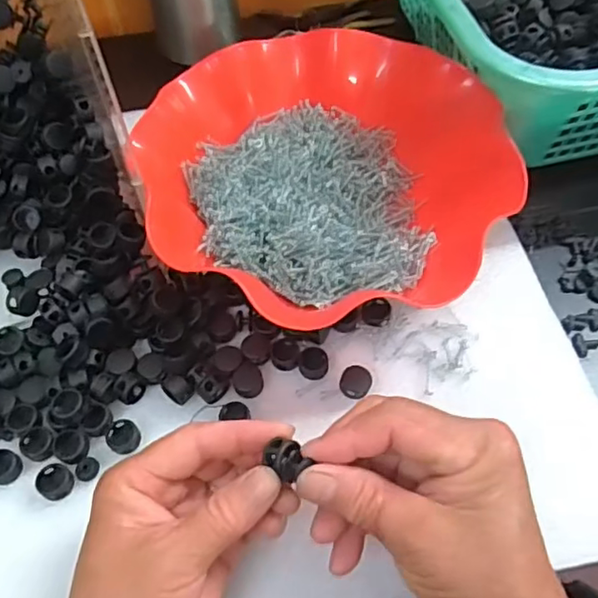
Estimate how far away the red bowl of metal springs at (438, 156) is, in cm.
37.4
